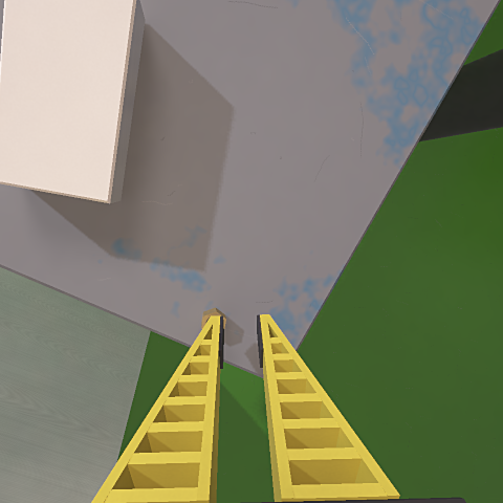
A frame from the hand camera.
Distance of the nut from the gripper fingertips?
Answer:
0.5 in
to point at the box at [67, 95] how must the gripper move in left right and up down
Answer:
2.1 in left, then 3.3 in up
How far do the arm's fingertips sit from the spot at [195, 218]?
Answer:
1.8 in
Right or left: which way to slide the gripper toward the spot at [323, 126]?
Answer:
Right
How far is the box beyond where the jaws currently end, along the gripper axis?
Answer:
0.4 in
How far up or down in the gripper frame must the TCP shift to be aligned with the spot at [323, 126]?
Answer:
2.7 in up
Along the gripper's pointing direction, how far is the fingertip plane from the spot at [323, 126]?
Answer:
1.6 in
